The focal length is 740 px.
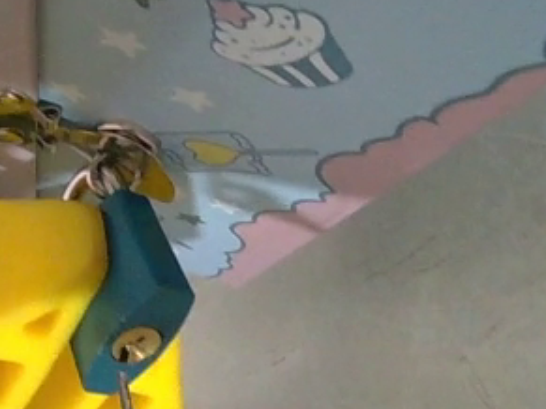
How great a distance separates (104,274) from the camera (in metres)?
0.11

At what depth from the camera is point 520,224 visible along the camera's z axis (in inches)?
6.48

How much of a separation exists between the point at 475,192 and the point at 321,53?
0.10m

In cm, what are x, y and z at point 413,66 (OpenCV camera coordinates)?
(1.6, -1.6, 8.9)

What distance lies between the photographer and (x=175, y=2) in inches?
3.39

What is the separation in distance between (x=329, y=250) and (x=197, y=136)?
0.12 m

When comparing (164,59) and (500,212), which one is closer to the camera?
(164,59)

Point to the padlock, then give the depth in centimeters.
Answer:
(139, 276), 10.9 centimeters

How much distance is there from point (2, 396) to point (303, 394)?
124 millimetres

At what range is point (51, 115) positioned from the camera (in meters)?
0.12

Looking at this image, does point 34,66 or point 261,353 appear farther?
point 261,353

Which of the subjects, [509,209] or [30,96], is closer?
[30,96]

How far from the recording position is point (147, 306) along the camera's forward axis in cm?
10.8

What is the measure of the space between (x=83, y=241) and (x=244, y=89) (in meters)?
0.04

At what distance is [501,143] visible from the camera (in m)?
0.17

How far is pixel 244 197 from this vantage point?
0.438ft

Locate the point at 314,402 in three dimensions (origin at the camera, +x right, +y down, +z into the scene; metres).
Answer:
(0.012, 0.058, 0.218)

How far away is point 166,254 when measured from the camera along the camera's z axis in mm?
114
